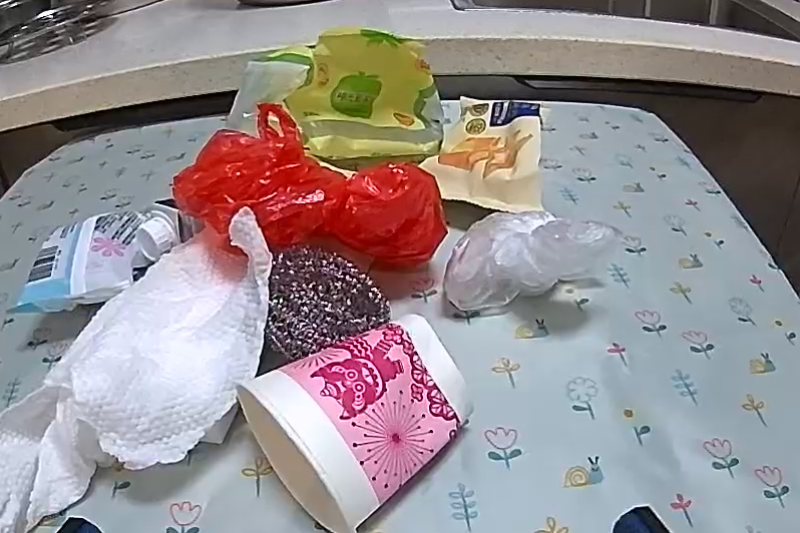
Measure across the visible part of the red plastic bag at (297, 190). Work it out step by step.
True size ≈ 14.1 cm
Edges: (203, 148), (434, 251)
Apparent size = √((434 - 203)² + (251 - 148)²) = 253 px
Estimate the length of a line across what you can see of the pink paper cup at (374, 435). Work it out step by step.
True size ≈ 6.6 cm
Edges: (324, 350), (404, 484)
Apparent size = √((404 - 324)² + (484 - 350)²) = 156 px
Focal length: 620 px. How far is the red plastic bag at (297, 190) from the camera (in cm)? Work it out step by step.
Depth = focal length × true size / apparent size = 620 × 14.1 / 253 = 34.6 cm
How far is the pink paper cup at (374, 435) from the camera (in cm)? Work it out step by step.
Depth = focal length × true size / apparent size = 620 × 6.6 / 156 = 26.2 cm
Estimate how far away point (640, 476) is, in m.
0.257
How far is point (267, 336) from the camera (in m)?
0.301
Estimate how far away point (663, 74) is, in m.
0.549
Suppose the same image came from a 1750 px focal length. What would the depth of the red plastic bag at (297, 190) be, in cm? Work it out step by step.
Depth = focal length × true size / apparent size = 1750 × 14.1 / 253 = 97.5 cm
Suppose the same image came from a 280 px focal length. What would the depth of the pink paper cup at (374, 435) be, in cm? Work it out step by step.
Depth = focal length × true size / apparent size = 280 × 6.6 / 156 = 11.8 cm
